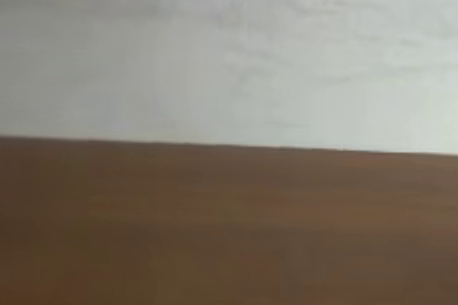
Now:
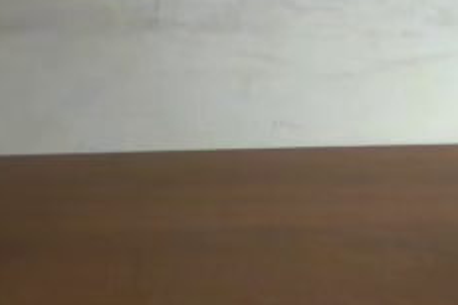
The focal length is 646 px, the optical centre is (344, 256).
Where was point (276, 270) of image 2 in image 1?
[263, 269]
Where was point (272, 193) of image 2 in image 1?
[263, 192]
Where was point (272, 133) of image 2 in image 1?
[266, 132]
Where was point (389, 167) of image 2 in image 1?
[381, 174]
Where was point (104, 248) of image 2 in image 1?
[90, 237]
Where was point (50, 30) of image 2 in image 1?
[49, 14]
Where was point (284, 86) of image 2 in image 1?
[281, 86]
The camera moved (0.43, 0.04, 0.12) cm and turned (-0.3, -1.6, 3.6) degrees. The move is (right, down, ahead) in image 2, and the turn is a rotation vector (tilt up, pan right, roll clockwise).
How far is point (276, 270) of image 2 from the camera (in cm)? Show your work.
Same point in image 1: (263, 269)
Lens distortion: small
Without the rotation = (263, 269) rotated by (0.3, 1.6, -3.6) degrees = (282, 270)
Parallax in x = 282 - 276 = 6 px, too small to triangulate
Depth ≈ 45.3 cm
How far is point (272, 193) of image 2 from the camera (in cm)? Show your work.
Same point in image 1: (263, 192)
Lens distortion: small
Without the rotation = (263, 192) rotated by (0.3, 1.6, -3.6) degrees = (277, 193)
Parallax in x = 277 - 272 = 5 px, too small to triangulate
Depth ≈ 55.0 cm
